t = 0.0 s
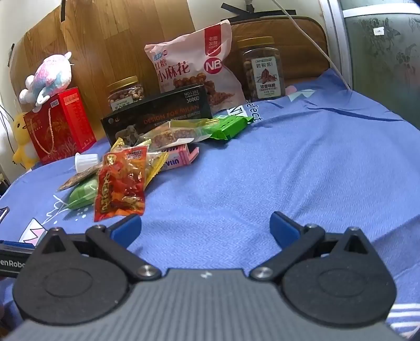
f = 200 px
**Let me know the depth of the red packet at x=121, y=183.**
Around 0.207 metres.

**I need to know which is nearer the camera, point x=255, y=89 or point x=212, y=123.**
Point x=212, y=123 sits closer.

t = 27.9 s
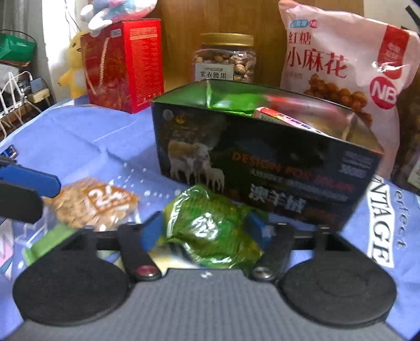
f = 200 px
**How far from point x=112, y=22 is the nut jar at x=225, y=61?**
Approximately 0.243 metres.

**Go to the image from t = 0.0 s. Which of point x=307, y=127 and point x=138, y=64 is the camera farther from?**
The more distant is point x=138, y=64.

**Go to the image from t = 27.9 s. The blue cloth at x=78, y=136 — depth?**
About 0.291 metres from the camera.

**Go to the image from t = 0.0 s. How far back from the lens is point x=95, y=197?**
0.223 metres or so.

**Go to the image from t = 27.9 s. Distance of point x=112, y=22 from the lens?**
The depth is 0.265 metres.

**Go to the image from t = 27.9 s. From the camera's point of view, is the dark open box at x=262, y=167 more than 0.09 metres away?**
Yes.

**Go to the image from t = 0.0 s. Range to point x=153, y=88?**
0.526 metres from the camera.

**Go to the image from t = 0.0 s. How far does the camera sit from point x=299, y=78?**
0.489 metres or so.

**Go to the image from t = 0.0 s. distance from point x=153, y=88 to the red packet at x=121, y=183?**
The distance is about 0.411 metres.

